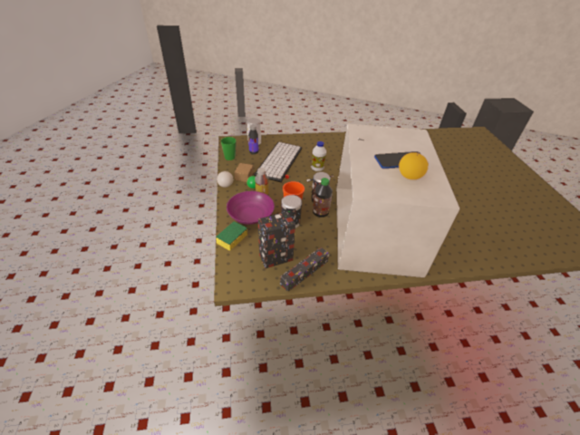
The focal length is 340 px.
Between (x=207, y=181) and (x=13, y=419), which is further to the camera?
(x=207, y=181)

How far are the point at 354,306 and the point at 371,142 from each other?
1.16 meters

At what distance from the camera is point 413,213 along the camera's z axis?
954mm

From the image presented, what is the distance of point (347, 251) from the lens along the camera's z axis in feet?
3.56

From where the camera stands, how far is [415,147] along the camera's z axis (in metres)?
1.16

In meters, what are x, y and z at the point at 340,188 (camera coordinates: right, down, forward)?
(0.218, -0.124, 1.466)

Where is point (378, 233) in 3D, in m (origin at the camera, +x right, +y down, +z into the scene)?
(0.266, 0.048, 1.019)

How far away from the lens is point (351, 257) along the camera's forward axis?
1.10m

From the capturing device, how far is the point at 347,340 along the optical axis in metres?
1.85

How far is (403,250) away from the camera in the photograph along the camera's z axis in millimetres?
1059

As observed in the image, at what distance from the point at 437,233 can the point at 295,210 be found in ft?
1.55

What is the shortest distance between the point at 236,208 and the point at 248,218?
6.9 cm

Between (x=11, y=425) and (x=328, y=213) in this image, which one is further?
(x=11, y=425)

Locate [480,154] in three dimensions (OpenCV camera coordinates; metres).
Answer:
(0.974, -0.322, 1.729)

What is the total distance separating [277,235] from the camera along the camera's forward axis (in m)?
1.05

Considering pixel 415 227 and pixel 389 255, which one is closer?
pixel 415 227

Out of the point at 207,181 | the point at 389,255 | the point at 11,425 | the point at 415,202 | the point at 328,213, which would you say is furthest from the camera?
the point at 207,181

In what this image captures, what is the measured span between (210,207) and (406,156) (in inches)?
73.96

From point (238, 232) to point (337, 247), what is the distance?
1.178ft

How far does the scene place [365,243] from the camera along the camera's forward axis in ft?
3.45

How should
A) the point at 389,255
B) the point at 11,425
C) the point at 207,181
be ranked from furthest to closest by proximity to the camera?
the point at 207,181
the point at 11,425
the point at 389,255

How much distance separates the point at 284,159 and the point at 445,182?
2.578 feet

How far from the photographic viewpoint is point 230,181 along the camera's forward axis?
1.42 m
